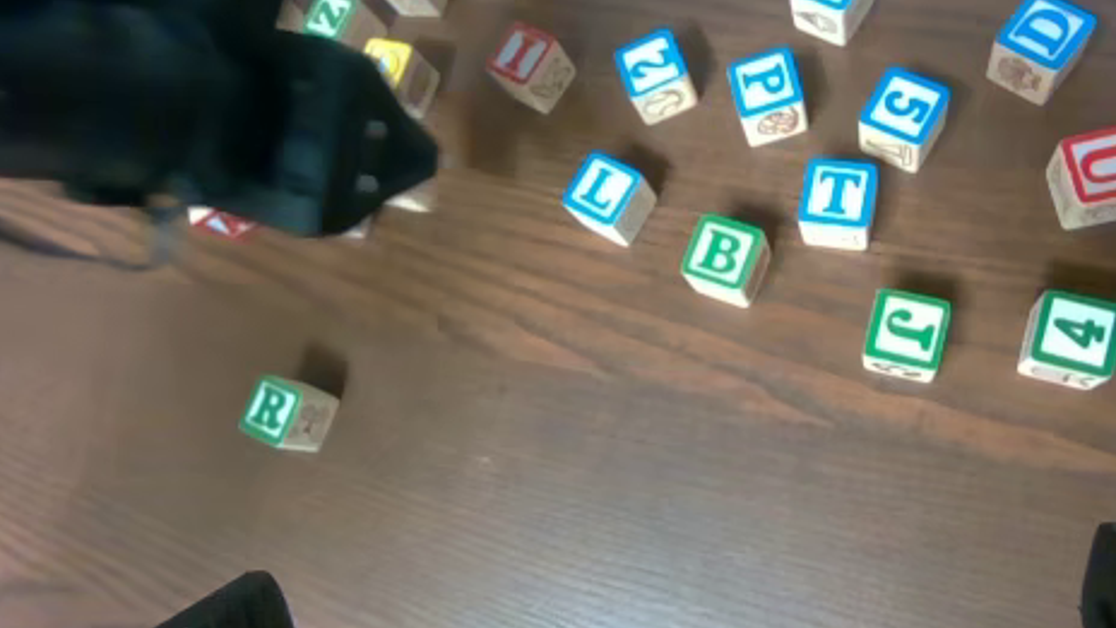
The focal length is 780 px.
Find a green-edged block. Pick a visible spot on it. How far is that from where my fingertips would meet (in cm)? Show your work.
Where the fingertips would meet: pixel (659, 614), depth ≈ 9.5 cm
Green-edged block: pixel (725, 263), depth ≈ 34.4 cm
Ahead = object depth - fingertip depth = 34.4 - 9.5 = 24.9 cm
Right of the fingertips ≈ 2.9 cm
Down from the fingertips ≈ -6.3 cm
Distance = sqrt(ahead^2 + right^2 + down^2) = sqrt(24.9^2 + 2.9^2 + (-6.3)^2) = 25.8 cm
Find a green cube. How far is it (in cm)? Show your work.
Location: (1071, 342)
Edge pixels: (1063, 382), (1082, 298)
Apparent span = sqrt((1082 - 1063)^2 + (382 - 298)^2) = 86 px
Actual span ≈ 3.4 cm
Distance = focal length * actual span / apparent span = 780 * 3.4 / 86 = 30.8 cm
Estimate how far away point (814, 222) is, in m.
0.339
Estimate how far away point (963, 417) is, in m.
0.333
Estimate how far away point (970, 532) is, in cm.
32.2
